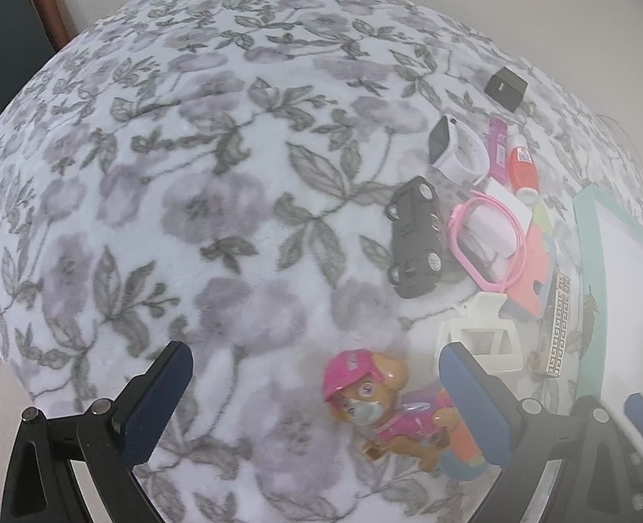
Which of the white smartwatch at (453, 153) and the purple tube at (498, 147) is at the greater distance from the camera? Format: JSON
{"answer": "purple tube"}
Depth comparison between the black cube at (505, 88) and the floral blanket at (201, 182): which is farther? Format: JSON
{"answer": "black cube"}
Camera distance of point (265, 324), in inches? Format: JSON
{"answer_in": 6.6}
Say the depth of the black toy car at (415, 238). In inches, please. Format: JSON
{"answer_in": 6.6}
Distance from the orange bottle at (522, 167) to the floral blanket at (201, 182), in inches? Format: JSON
{"answer_in": 10.5}
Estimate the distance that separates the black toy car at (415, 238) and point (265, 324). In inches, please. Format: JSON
{"answer_in": 4.0}
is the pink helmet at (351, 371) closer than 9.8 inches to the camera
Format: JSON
{"answer": true}
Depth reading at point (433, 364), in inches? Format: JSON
{"answer_in": 6.6}
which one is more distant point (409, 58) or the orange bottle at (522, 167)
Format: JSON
{"answer": "point (409, 58)"}
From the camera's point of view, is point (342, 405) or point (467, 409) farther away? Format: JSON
{"answer": "point (342, 405)"}
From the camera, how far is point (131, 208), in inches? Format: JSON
{"answer_in": 7.3}
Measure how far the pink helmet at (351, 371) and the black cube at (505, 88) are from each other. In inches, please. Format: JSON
{"answer_in": 12.9}
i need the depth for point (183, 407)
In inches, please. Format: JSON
{"answer_in": 5.8}
